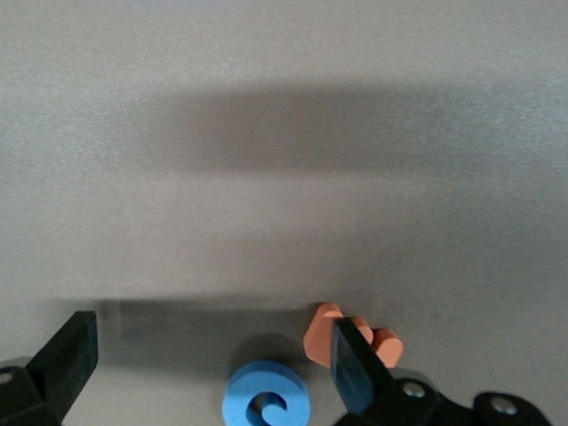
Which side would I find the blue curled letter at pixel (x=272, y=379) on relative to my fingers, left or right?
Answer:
Right.
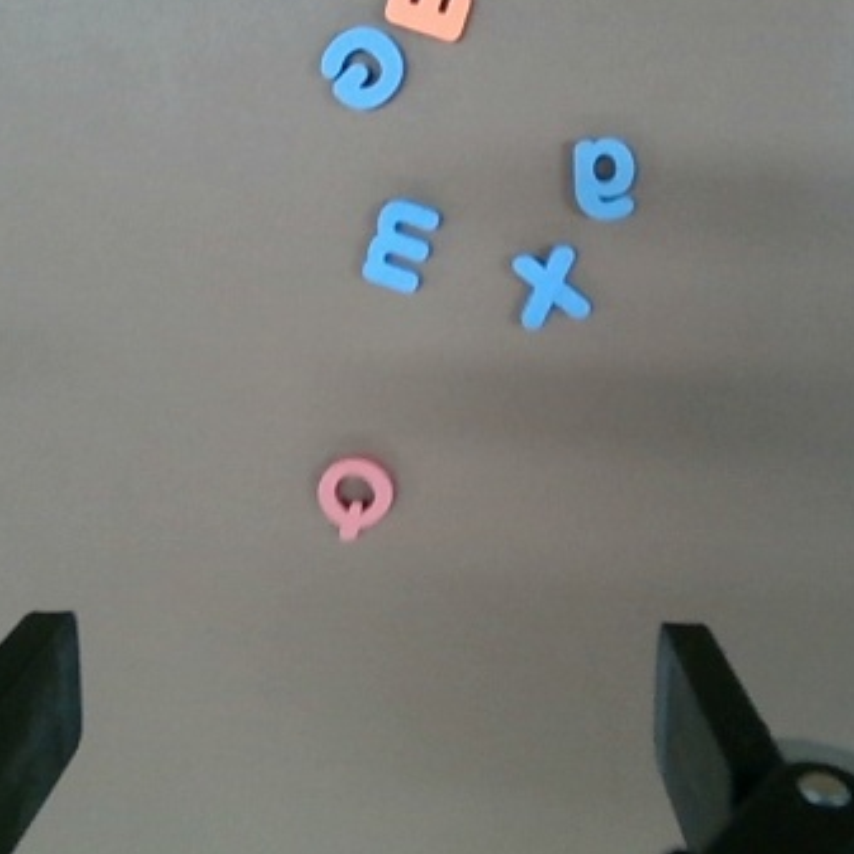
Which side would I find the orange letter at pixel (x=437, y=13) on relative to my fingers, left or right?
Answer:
Right.
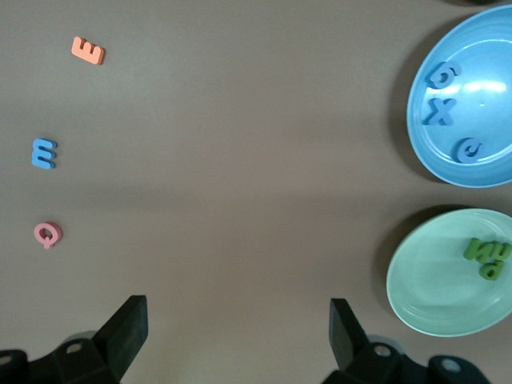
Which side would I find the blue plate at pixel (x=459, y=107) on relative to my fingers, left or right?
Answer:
Right.
